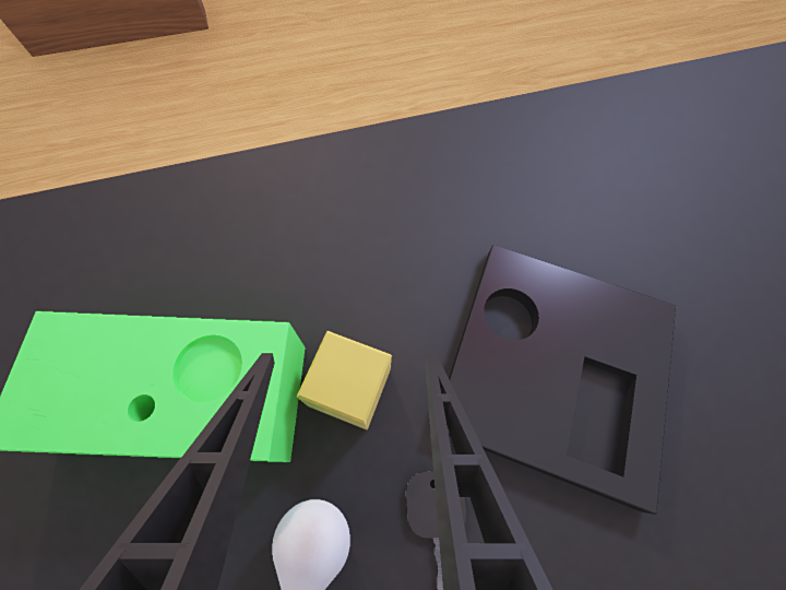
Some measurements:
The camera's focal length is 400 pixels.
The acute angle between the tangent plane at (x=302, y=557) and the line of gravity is 80°.
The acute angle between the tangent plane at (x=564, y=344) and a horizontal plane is 0°.
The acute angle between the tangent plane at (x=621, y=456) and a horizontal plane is 86°.
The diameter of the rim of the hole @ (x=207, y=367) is 0.028 meters.
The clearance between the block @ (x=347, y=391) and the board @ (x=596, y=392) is 0.030 meters.
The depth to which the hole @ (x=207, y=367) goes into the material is 0.004 meters.
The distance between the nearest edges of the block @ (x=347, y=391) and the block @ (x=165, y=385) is 0.005 meters.
